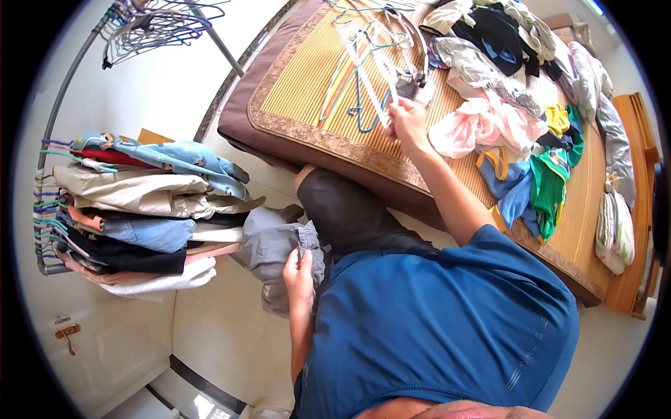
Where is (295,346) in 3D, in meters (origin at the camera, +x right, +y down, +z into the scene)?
(-0.098, 0.292, 0.390)

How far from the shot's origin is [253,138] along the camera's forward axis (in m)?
0.509

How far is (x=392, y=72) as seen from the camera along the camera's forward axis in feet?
1.434

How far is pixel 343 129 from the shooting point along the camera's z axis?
48.6 cm

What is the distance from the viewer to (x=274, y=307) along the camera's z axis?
510 millimetres

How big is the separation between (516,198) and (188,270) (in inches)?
32.99

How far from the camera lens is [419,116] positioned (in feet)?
1.242

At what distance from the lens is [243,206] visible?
69.7 centimetres

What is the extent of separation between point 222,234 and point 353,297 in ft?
1.617

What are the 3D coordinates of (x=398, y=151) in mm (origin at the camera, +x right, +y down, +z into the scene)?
(133, -142, 476)

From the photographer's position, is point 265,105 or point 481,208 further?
point 265,105

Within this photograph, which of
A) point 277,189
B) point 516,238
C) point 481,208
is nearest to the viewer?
point 481,208

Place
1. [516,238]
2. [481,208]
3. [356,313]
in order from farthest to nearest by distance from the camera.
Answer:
[516,238] > [481,208] > [356,313]

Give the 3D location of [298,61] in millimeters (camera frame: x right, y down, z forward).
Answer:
(-120, -423, 490)

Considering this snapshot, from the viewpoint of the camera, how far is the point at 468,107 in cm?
41.8

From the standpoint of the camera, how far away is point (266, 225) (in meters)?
0.557

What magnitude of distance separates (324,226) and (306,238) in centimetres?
6.7

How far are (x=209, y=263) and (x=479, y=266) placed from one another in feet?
2.051

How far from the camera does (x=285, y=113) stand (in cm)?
49.2

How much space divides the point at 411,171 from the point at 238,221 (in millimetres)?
592

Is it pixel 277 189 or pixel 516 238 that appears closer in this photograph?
pixel 516 238

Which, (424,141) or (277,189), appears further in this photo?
(277,189)

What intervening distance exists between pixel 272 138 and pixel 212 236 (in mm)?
342
